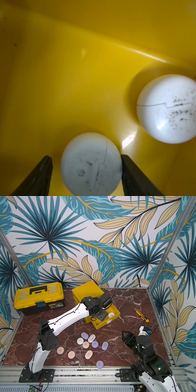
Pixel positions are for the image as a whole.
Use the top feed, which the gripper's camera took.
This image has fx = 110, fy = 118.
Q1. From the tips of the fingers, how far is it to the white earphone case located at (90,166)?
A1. The gap is 1.8 cm.

